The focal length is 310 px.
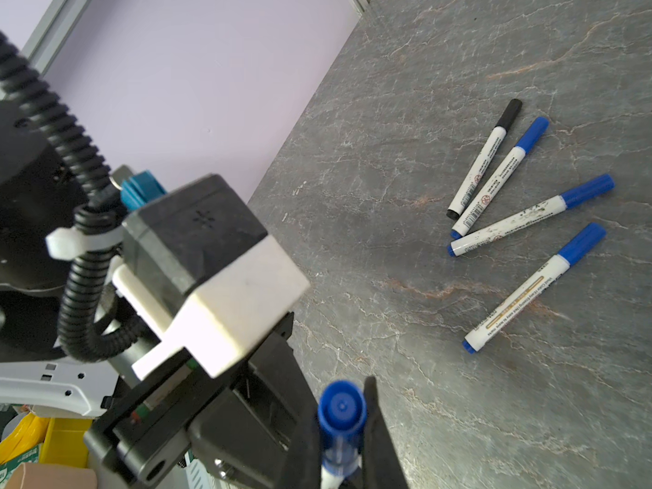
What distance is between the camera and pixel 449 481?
242 millimetres

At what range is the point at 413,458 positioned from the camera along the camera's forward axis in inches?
10.48

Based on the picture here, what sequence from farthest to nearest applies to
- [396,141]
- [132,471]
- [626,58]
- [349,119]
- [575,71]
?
[349,119], [396,141], [575,71], [626,58], [132,471]

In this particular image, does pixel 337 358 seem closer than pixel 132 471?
No

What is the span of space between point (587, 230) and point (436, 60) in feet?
1.083

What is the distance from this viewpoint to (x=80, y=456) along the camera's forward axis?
69.3cm

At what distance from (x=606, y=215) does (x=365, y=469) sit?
0.285 m

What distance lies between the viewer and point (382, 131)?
18.56 inches

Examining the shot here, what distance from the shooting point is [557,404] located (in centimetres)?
21.6

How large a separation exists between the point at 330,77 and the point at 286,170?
214 mm

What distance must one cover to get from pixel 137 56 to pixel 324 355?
1.882 feet

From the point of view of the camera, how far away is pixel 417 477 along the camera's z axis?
25.9 centimetres

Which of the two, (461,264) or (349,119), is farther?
(349,119)

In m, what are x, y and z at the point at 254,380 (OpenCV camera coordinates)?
(-0.033, 0.060, 0.147)

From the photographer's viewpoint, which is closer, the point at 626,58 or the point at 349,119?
the point at 626,58

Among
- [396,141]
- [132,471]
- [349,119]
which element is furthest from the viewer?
[349,119]

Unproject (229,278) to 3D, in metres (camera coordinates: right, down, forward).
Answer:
(-0.026, 0.009, 0.084)

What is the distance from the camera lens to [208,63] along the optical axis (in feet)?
1.993

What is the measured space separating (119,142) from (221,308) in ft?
2.106

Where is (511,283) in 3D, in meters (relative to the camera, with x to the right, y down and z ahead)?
(0.165, 0.032, 0.267)

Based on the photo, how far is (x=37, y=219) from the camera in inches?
4.99

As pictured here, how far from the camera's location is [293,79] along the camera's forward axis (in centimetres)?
68.7

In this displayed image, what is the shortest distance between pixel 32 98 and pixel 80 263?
0.046 metres
